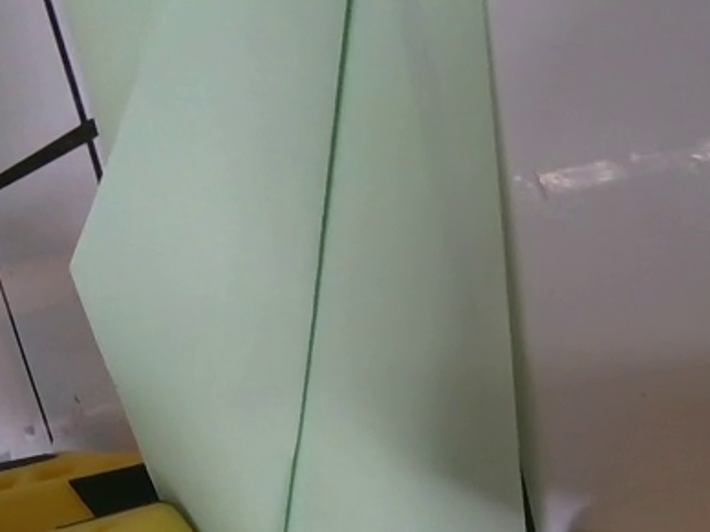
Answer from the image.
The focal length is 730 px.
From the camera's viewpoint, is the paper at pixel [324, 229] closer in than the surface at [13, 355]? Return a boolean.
true

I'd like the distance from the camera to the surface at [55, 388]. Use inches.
Depth: 9 inches.

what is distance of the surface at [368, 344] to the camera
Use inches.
Close to 4 inches.

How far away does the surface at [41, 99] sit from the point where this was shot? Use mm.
Around 177 millimeters.

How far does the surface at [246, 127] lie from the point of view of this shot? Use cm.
Close to 12 centimeters.

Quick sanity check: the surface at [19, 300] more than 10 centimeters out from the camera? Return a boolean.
true

